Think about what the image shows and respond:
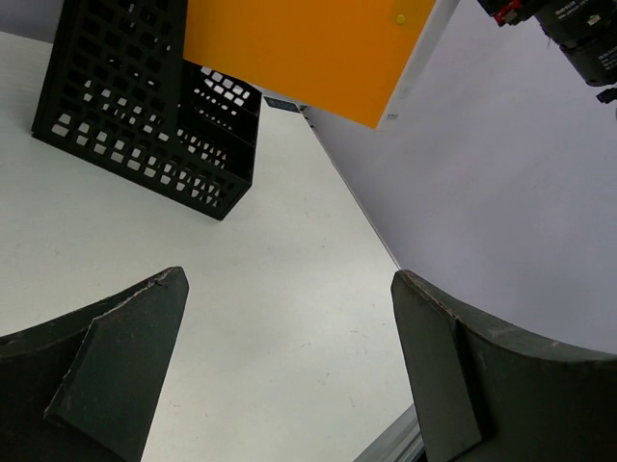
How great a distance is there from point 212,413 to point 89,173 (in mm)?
325

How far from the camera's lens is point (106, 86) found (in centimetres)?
40.1

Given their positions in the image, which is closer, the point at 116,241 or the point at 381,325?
the point at 116,241

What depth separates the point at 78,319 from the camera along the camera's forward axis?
0.092 metres

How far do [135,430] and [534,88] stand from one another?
80.1cm

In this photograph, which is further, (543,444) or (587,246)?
(587,246)

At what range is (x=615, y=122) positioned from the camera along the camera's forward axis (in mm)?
608

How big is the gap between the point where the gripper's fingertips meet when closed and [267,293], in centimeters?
40.1

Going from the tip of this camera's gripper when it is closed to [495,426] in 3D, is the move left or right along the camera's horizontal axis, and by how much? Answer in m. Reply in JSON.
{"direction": "right", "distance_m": 0.042}

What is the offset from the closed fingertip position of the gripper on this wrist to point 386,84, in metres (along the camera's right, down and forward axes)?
(0.091, -0.169, 0.230)

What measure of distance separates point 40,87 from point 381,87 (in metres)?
0.445

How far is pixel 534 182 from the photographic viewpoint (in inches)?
27.14

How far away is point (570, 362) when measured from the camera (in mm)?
53

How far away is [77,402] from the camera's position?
0.260 feet

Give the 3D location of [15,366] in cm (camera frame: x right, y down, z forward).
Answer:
(-4.7, 2.2, 6.2)

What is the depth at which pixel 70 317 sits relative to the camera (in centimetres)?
9.4

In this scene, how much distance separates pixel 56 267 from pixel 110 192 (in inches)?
4.86

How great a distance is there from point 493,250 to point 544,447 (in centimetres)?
76.6

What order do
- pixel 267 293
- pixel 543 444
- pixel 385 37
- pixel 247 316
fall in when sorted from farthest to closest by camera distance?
1. pixel 267 293
2. pixel 247 316
3. pixel 385 37
4. pixel 543 444

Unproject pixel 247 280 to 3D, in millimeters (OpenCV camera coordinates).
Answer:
(-76, 64, 532)

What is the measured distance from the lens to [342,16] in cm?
35.2

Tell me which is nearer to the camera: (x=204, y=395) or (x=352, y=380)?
(x=204, y=395)

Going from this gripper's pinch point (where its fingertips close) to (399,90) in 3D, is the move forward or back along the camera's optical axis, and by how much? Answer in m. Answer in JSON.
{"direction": "forward", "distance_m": 0.233}

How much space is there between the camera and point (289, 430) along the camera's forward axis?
445mm

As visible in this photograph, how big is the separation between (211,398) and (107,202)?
0.266 meters

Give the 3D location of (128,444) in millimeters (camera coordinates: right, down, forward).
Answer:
(-47, 57, 102)

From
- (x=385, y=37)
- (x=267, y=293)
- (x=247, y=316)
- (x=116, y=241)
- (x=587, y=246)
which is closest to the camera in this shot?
(x=385, y=37)
